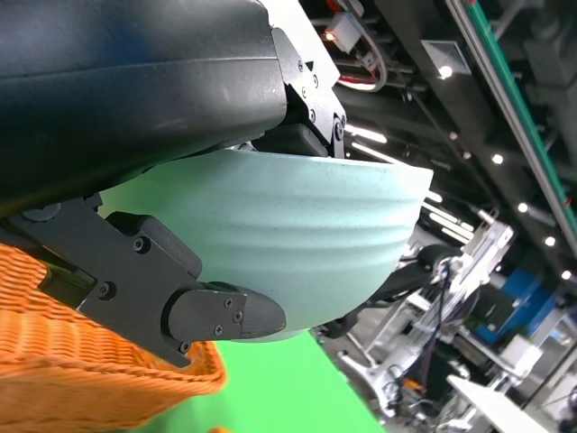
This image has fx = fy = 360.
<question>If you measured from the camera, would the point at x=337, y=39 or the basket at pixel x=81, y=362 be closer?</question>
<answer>The basket at pixel x=81, y=362.</answer>
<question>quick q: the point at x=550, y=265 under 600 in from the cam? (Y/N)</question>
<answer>Y.</answer>
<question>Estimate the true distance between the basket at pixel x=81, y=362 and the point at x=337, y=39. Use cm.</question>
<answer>545.0 cm.</answer>
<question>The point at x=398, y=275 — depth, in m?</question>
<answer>2.073 m.</answer>
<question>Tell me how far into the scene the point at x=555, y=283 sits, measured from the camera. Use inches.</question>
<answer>252.8 in.</answer>
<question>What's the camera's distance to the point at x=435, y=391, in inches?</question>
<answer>111.4 in.</answer>
